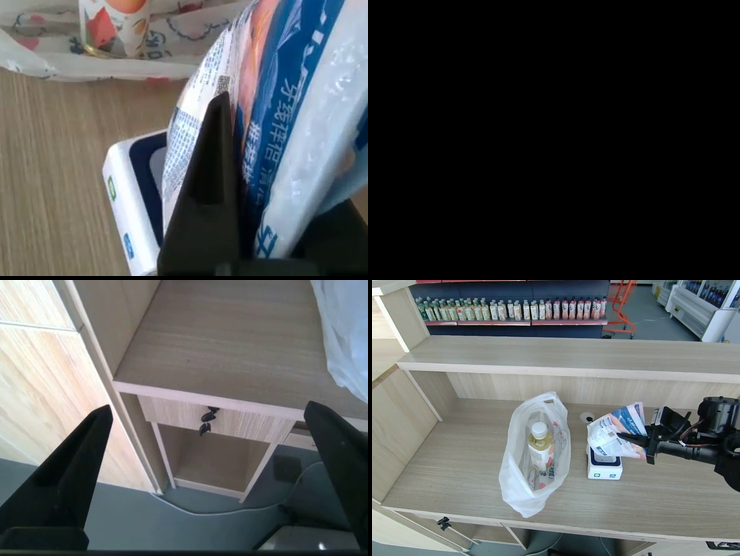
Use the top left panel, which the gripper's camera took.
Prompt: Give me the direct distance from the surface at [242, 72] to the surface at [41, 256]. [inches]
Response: It comes to 8.6 inches.

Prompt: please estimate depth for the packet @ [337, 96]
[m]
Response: Looks like 0.054 metres.

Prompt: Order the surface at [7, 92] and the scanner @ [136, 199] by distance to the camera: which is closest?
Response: Pretty sure it's the scanner @ [136, 199].

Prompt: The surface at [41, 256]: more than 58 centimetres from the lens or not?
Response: no

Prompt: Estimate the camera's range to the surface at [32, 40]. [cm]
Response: The surface at [32, 40] sits about 31.0 centimetres away.

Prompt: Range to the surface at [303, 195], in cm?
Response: Somewhere near 6.2 centimetres.

